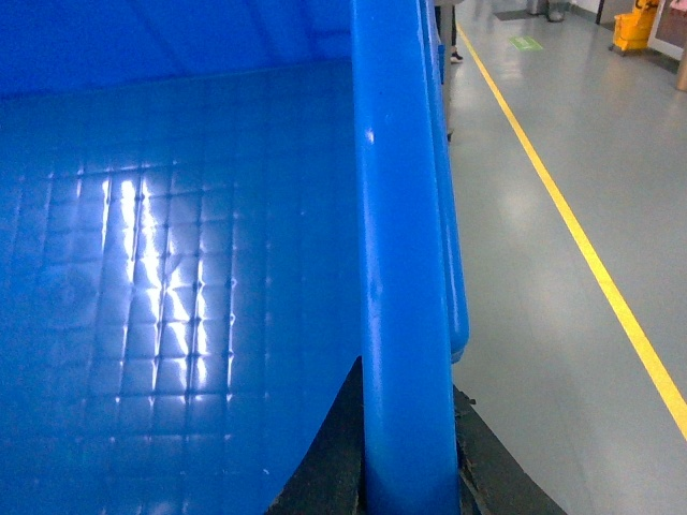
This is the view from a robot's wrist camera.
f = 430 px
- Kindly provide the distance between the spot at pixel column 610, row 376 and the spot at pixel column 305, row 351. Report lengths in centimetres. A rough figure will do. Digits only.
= 131
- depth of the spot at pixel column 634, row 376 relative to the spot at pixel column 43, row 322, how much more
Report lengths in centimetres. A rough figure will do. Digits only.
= 99
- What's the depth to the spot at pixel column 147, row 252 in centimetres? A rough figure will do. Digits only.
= 26
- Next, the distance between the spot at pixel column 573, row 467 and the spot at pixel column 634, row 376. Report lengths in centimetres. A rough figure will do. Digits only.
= 36
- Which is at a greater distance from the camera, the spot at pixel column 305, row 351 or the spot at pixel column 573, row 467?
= spot at pixel column 573, row 467
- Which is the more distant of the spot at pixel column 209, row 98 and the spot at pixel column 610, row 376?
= spot at pixel column 610, row 376
